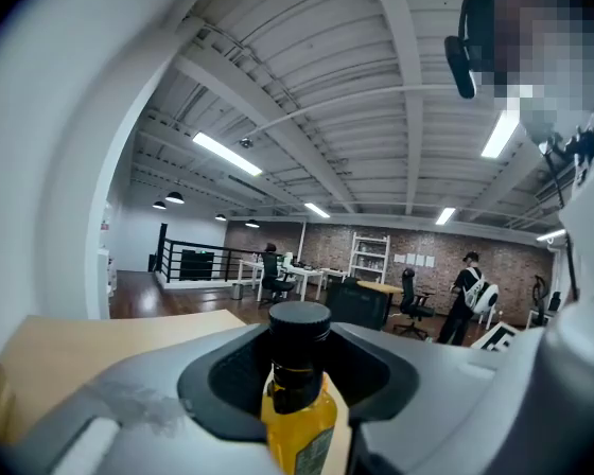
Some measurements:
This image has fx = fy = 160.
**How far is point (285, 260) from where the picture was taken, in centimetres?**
396 centimetres

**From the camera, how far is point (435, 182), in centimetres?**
259 centimetres

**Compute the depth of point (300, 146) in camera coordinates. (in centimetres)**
218 centimetres

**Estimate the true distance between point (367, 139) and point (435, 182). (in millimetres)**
1844 millimetres

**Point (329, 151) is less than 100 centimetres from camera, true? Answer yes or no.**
no

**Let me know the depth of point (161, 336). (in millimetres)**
431 millimetres

